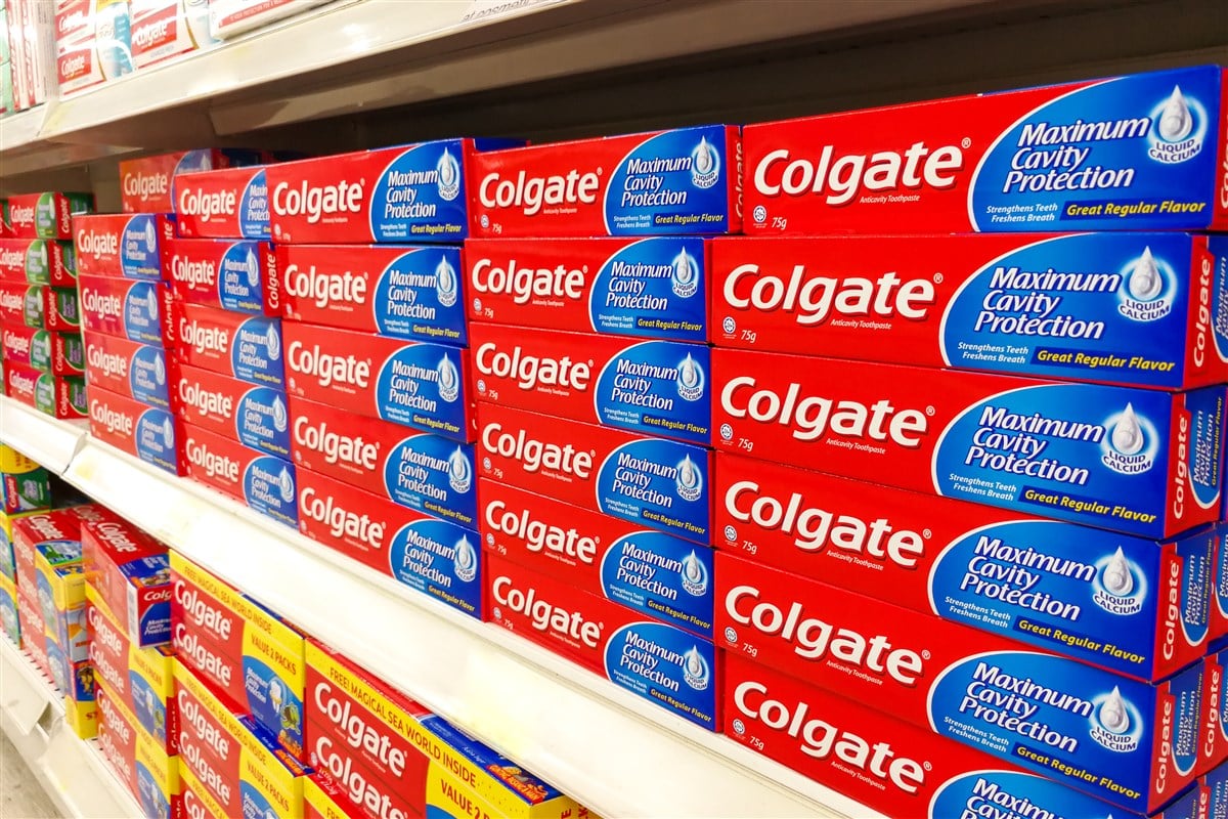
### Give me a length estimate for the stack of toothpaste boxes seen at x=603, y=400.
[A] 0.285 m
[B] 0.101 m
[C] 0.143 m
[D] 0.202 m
D

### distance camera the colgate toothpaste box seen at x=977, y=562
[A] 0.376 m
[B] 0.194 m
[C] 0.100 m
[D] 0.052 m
A

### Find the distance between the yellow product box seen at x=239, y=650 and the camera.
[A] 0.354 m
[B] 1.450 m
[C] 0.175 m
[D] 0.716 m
D

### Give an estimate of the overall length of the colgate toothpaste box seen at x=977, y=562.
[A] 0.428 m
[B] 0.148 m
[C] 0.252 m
B

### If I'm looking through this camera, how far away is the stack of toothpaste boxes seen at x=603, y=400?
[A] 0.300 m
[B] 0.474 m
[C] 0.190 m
B

